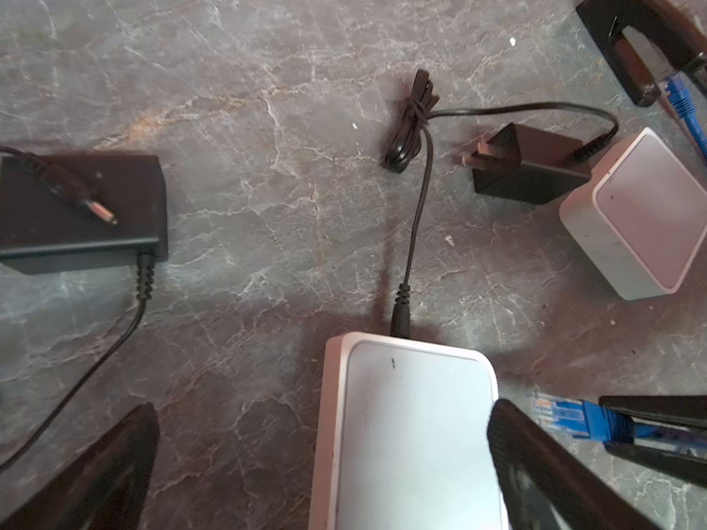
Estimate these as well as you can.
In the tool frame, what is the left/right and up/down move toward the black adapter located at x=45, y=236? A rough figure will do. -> Translate 9cm left and 4cm up.
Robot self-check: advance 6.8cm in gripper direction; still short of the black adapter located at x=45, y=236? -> No
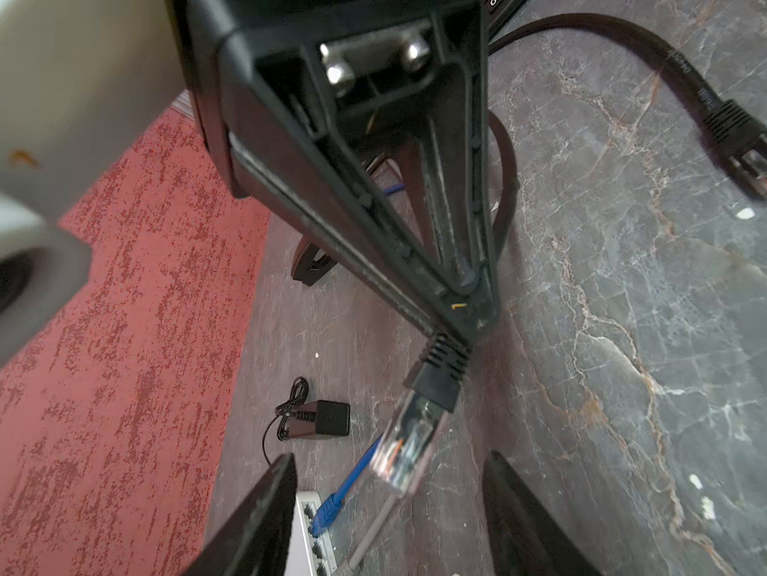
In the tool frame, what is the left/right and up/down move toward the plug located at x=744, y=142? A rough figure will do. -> Translate 15cm right and 8cm up.
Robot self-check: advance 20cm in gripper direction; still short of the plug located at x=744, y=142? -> No
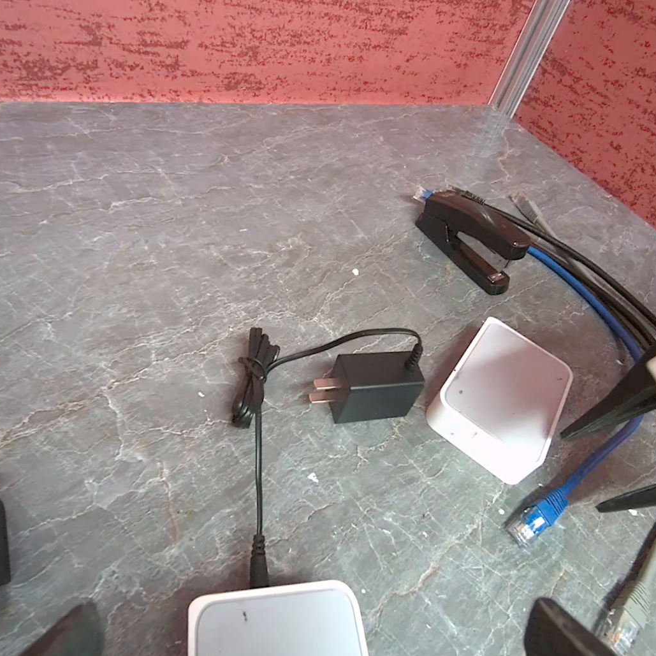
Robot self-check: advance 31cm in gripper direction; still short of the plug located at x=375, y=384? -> No
